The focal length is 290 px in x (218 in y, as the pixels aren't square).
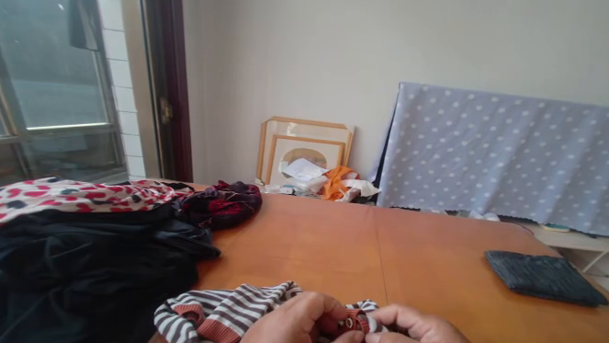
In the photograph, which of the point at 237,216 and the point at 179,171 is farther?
the point at 179,171

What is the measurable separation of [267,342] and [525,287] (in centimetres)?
48.2

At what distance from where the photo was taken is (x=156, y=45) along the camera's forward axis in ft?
4.206

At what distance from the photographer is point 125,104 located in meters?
1.478

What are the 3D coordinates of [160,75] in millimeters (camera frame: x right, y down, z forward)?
(-572, -500, 1328)

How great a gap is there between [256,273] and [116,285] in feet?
0.620

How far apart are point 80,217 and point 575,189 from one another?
72.81 inches

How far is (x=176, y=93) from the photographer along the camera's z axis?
1.403m

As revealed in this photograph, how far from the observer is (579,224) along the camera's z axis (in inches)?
52.82

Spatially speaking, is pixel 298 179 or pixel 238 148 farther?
pixel 238 148

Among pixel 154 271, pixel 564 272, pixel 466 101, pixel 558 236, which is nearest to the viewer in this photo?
pixel 154 271

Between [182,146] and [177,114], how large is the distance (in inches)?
7.80

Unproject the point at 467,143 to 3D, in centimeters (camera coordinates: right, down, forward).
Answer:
(74.2, -16.0, 129.0)

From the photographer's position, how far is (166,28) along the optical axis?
1278 mm

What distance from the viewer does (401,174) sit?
135.5cm

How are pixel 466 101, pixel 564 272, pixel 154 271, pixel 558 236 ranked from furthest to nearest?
pixel 558 236
pixel 466 101
pixel 564 272
pixel 154 271

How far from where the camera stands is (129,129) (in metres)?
1.525

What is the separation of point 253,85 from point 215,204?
1079 mm

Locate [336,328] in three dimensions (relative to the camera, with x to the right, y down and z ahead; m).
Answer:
(0.032, 0.214, 0.274)

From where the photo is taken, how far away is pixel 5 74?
2.288m

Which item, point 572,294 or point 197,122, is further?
point 197,122

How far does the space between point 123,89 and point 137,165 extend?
44.7 centimetres

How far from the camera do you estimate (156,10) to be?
1.226 m
